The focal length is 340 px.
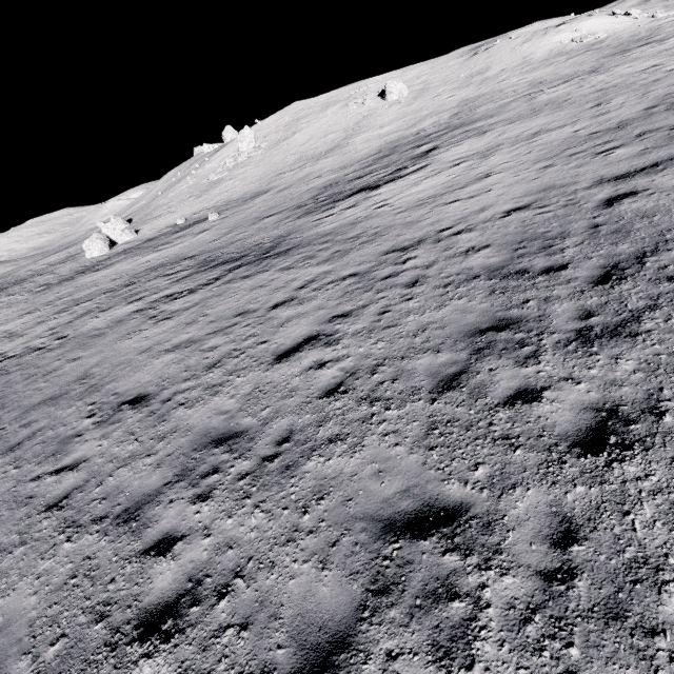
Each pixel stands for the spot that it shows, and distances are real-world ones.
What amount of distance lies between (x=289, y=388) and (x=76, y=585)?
4.39 m

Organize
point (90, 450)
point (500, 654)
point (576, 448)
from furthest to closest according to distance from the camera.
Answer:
point (90, 450) → point (576, 448) → point (500, 654)

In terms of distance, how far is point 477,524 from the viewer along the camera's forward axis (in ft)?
12.6

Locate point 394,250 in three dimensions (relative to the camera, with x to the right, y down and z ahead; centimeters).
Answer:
(199, -301, 1169)

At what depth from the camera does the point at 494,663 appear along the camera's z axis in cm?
290

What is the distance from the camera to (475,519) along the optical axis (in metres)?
3.88

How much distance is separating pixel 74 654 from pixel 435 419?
5.51 metres

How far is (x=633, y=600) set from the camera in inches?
115

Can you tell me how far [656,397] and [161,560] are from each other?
278 inches

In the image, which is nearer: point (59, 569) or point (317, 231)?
point (59, 569)

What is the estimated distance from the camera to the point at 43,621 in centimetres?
460

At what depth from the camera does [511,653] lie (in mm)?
2916

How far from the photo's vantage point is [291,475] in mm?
5270

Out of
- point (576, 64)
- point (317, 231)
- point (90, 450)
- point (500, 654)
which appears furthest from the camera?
point (576, 64)

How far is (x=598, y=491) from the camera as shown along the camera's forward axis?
3709 millimetres

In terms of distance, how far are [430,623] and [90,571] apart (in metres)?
4.97

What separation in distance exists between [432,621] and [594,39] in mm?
59732

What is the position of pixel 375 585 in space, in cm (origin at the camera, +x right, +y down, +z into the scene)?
(42, 270, 367)

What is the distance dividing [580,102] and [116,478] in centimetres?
3043

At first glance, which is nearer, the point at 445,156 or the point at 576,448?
the point at 576,448

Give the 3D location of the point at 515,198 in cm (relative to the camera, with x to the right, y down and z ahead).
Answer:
(634, -492, 1197)

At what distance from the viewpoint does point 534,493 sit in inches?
154

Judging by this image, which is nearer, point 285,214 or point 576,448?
point 576,448
